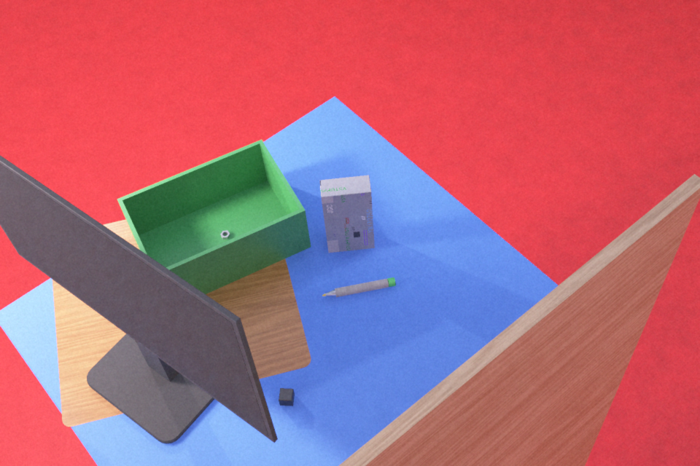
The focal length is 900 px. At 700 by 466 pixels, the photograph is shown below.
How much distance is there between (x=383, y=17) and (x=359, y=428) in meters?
2.109

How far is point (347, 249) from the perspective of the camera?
68.60 inches

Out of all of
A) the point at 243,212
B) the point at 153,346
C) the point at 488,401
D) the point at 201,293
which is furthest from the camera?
the point at 243,212

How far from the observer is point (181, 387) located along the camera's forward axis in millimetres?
1586

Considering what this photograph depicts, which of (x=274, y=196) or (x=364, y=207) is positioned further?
(x=274, y=196)

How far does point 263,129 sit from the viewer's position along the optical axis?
3.024 meters

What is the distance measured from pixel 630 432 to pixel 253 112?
1.590 m

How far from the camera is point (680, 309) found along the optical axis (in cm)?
254.2

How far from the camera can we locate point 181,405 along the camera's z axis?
156.6 centimetres

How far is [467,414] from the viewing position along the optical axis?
116.2 cm

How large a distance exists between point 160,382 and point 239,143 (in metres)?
1.510

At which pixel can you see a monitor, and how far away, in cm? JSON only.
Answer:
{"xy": [139, 312], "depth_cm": 133.3}

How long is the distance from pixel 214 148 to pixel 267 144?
3.643 ft

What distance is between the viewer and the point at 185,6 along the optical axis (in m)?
3.410

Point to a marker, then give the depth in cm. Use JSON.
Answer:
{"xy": [362, 287], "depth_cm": 167.9}

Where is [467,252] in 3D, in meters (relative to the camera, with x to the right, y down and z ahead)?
(0.227, 0.037, 1.731)

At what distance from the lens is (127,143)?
9.916ft

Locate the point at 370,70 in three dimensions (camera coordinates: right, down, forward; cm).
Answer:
(7.0, -57.3, 316.0)

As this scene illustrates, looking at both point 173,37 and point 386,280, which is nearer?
point 386,280
